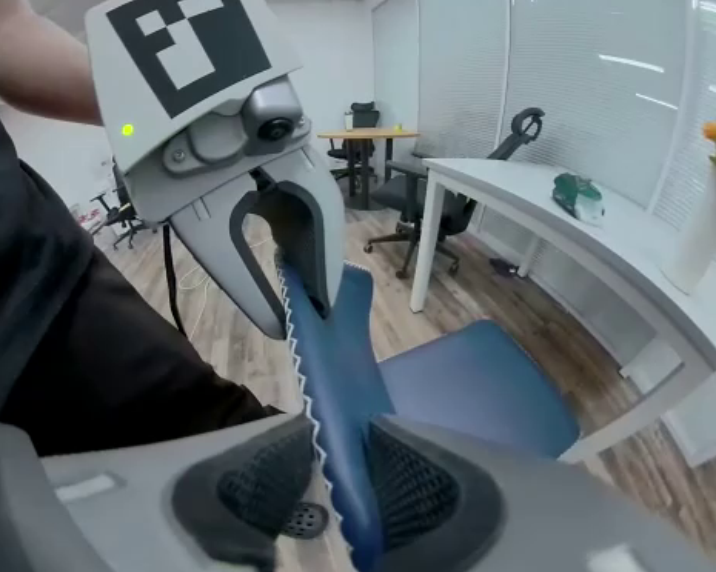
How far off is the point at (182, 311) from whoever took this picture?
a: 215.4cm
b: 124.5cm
b
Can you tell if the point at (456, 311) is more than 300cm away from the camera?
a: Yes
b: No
b
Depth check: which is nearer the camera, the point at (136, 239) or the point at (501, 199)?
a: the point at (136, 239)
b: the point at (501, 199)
b
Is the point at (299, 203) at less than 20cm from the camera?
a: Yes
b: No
a
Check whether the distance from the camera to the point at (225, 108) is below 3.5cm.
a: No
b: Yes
a
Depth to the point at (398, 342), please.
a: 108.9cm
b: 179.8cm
a
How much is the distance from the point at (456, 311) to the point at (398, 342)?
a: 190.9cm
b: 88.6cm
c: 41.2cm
c
